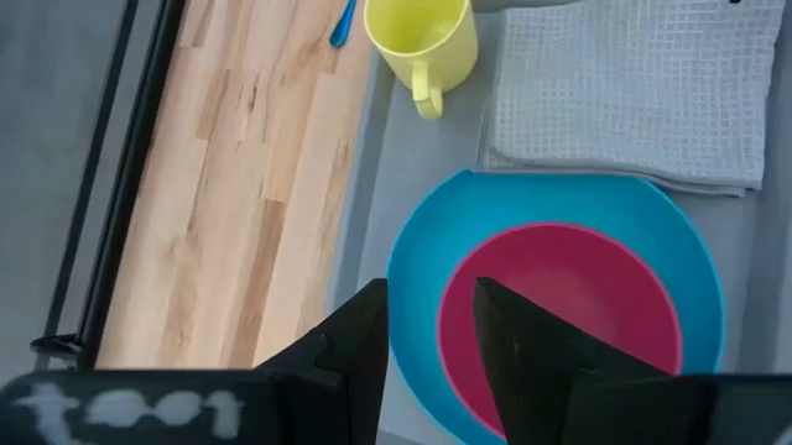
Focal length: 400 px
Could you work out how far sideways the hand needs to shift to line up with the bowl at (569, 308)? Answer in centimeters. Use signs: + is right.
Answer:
11.9
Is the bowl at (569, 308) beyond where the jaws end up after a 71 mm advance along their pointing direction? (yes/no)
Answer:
yes
